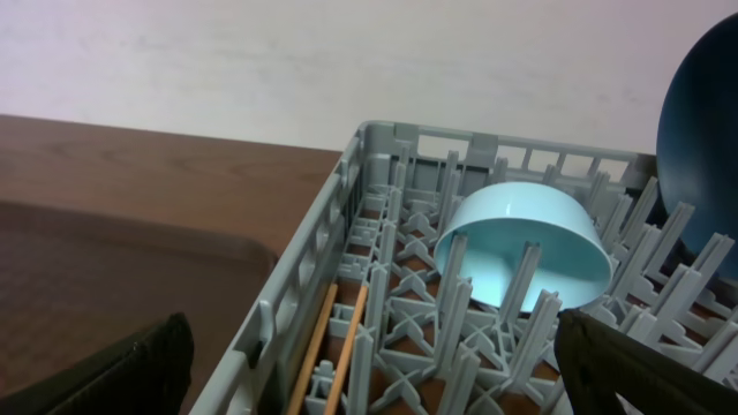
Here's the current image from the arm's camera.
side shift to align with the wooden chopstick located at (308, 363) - left by 3.9 cm
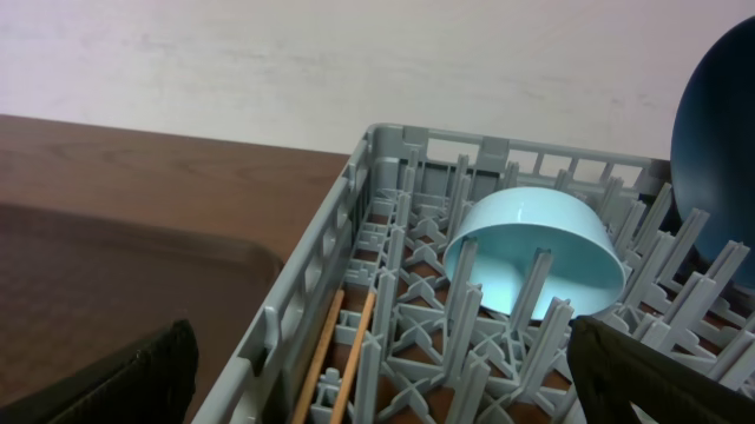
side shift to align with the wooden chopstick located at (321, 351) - left by 3.8 cm
